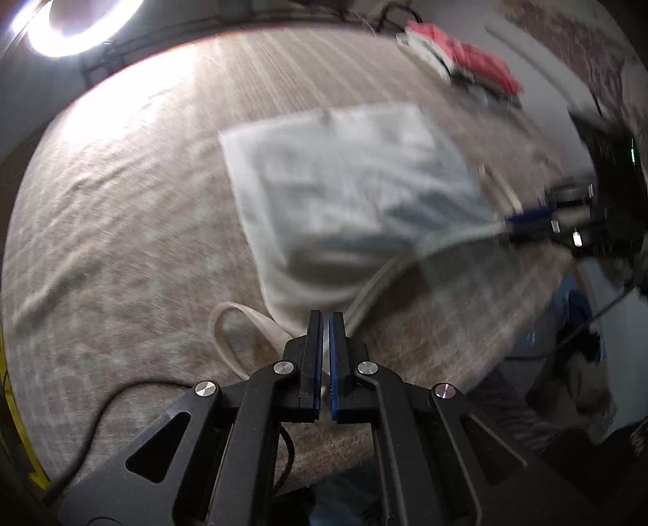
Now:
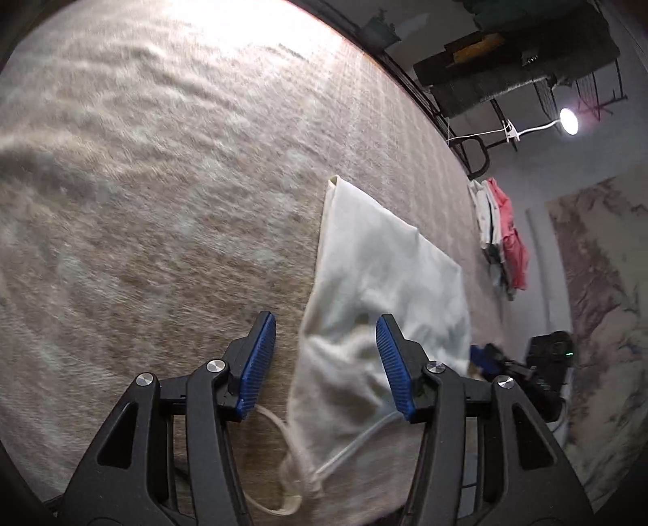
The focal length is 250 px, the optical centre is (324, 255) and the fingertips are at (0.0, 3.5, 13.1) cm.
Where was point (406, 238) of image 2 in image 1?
[309, 125]
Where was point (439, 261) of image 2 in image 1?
[366, 117]
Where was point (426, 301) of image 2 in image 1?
[361, 154]
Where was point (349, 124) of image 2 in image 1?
[225, 92]
